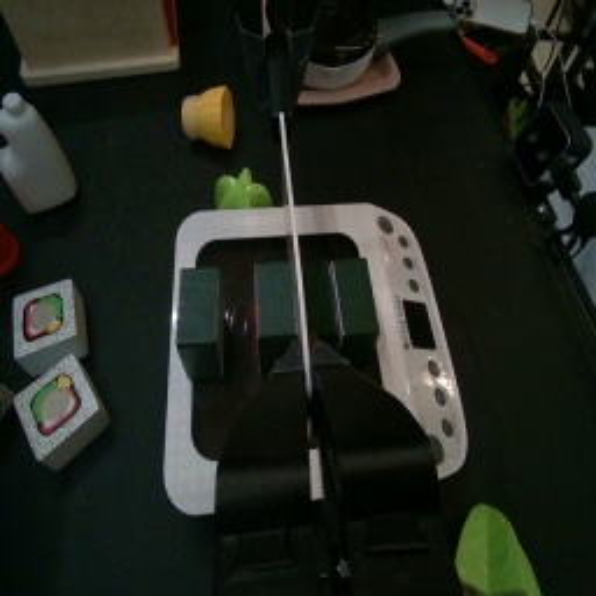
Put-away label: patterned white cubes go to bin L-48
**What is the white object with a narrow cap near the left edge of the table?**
It is a white bottle, which looks like a toy.

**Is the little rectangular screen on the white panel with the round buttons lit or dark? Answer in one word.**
Dark

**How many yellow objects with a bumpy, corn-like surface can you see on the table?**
Just one

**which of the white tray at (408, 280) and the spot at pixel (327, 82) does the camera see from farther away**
the spot at pixel (327, 82)

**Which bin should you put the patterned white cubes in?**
The patterned white cubes should go in bin L-48.

